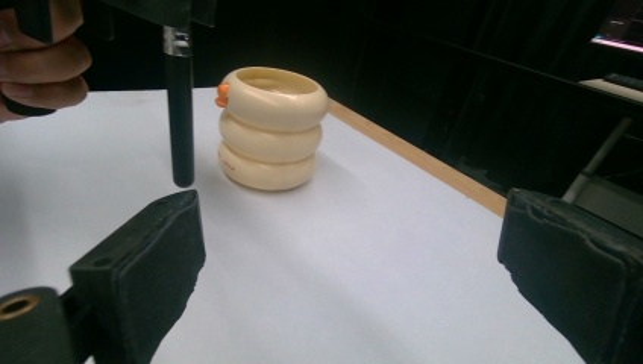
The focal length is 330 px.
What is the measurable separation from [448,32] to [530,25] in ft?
1.433

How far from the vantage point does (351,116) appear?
0.619 meters

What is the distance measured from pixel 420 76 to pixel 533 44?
1.855 ft

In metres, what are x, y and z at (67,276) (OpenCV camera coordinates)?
(-0.160, 0.060, 0.207)

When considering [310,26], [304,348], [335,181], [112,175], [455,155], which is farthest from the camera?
[455,155]

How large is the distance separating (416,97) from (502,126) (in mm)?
441

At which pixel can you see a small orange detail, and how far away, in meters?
[223,96], 0.287 meters

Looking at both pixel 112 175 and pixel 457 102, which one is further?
pixel 457 102

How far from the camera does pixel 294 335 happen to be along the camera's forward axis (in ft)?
0.671

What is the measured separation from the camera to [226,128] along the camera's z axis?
30.4cm

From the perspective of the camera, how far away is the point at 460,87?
4.594 feet

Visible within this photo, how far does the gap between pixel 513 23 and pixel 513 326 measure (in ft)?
5.371

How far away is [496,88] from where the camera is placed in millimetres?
1487

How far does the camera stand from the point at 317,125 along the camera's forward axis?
0.320 m

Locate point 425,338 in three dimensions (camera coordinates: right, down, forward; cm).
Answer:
(7.1, 10.6, 22.1)

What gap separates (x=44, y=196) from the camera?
0.860 ft

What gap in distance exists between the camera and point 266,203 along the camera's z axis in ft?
1.020

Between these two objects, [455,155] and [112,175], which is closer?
[112,175]
